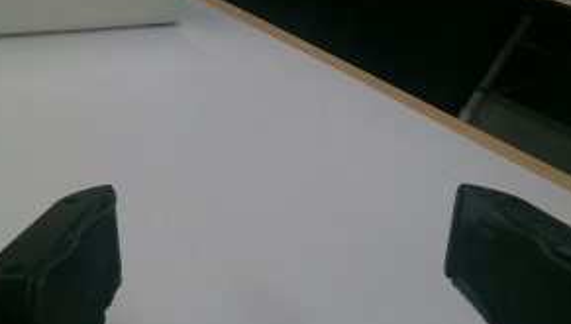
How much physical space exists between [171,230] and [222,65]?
0.733 ft

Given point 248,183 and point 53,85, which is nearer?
point 248,183

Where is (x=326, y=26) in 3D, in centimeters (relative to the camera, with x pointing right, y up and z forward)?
(14.7, 49.7, 161.2)

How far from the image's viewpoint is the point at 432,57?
1784 millimetres

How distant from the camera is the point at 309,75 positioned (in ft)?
1.442

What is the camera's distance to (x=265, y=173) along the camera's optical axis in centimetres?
27.3

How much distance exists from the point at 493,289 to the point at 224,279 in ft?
0.429

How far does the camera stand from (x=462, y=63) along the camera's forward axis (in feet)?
5.695

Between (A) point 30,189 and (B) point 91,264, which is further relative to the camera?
(A) point 30,189

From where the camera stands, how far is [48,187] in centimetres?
20.5

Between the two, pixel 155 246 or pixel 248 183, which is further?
pixel 248 183

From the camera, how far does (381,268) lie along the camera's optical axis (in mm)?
234

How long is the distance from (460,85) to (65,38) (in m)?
1.668

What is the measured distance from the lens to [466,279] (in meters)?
0.094

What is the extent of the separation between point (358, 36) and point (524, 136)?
2.363 ft

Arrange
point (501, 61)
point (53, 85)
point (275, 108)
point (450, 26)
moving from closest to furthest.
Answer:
point (53, 85)
point (275, 108)
point (501, 61)
point (450, 26)

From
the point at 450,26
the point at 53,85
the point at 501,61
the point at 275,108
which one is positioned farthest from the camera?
the point at 450,26

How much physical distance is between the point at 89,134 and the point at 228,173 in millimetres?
88

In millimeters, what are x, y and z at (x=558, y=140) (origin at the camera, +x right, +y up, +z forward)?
(965, 75, 1615)

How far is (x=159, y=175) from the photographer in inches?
9.43

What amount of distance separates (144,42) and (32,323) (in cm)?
36.6

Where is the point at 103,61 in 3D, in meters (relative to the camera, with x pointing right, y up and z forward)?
(-0.146, 0.080, 0.332)

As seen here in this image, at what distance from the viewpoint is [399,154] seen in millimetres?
352
